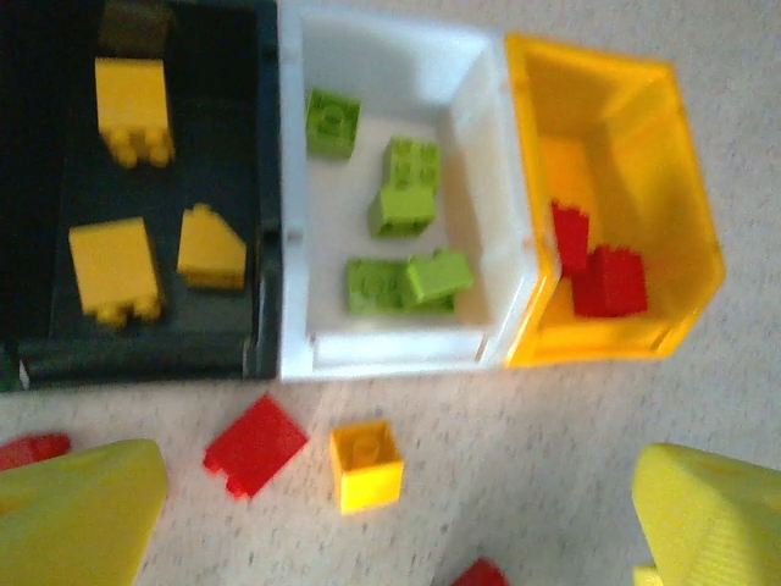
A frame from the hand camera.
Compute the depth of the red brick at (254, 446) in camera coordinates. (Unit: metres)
about 0.220 metres
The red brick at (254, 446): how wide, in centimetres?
about 3.8 centimetres
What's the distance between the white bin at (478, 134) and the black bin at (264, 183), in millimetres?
about 130 millimetres
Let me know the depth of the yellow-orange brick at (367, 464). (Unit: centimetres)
about 23.5 centimetres
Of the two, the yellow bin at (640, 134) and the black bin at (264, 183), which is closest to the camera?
the black bin
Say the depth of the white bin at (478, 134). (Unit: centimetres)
about 26.7 centimetres
